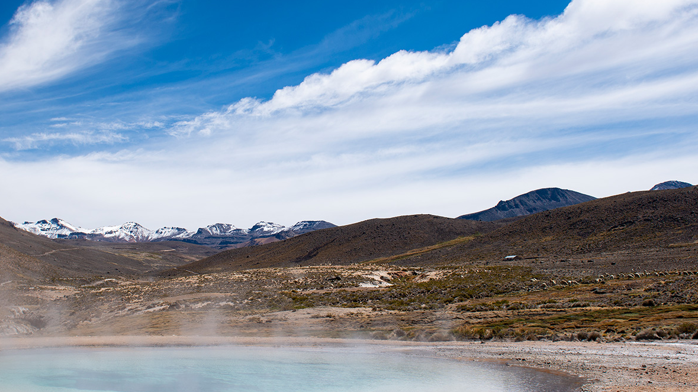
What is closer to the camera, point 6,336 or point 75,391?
point 75,391

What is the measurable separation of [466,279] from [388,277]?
22.9ft

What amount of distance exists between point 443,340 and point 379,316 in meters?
7.58

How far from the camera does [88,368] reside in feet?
63.9

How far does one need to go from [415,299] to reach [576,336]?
16448 millimetres

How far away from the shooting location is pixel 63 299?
46071 millimetres

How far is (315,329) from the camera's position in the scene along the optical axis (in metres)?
29.5

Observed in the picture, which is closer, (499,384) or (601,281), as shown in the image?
(499,384)

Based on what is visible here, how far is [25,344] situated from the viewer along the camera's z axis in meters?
26.6

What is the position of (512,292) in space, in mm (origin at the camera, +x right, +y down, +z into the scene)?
(11416, 6868, 42876)

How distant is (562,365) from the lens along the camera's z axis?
18.6m

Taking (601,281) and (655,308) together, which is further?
(601,281)

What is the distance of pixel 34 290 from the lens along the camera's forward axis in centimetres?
5224

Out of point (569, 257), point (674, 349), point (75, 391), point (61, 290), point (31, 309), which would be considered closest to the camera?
point (75, 391)

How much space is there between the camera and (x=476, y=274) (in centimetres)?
5799

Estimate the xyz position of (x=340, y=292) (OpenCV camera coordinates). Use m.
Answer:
(-0.86, 7.18, 42.76)

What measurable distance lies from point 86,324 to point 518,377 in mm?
28189

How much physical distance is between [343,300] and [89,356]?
64.0 ft

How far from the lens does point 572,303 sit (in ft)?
115

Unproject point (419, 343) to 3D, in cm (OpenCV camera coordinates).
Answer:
(285, 627, 2515)

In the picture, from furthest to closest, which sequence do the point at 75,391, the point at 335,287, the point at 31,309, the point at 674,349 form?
1. the point at 335,287
2. the point at 31,309
3. the point at 674,349
4. the point at 75,391

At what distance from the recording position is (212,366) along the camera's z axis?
20.0 m

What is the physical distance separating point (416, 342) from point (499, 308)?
1030 centimetres
